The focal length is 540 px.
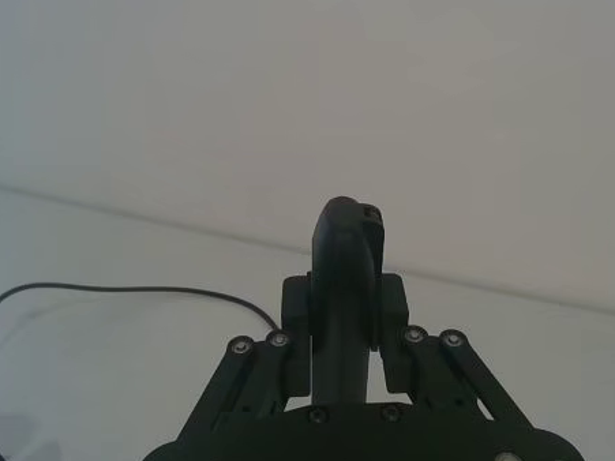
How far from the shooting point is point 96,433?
40.1cm

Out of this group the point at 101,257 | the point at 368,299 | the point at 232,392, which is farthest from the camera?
the point at 101,257

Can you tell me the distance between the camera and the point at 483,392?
0.431 ft

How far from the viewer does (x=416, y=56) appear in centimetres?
45.4

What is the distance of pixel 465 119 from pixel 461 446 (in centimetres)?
39.6

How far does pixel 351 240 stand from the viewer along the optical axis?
0.153m

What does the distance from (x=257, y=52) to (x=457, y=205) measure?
0.246 m

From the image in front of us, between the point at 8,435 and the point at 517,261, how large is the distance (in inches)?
17.57

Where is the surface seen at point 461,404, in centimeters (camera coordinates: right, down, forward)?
(3.7, 4.1, 12.9)

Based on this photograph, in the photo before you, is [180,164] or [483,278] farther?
[180,164]

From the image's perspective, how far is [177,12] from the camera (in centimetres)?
54.4

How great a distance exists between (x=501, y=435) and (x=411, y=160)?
414mm

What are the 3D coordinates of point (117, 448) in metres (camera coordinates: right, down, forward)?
(-0.132, 0.152, 0.387)

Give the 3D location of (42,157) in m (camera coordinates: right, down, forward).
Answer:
(-0.374, -0.104, 0.759)

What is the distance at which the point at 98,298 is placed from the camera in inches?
21.53

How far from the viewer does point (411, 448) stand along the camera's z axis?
0.107 m

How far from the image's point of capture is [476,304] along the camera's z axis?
0.491m

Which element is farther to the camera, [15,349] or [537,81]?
[15,349]

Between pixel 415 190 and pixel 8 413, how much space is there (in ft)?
1.280

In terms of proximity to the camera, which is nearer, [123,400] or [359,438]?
[359,438]

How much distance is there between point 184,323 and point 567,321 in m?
0.342

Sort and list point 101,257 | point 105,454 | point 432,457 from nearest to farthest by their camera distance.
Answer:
1. point 432,457
2. point 105,454
3. point 101,257

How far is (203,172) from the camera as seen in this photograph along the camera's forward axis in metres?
0.634
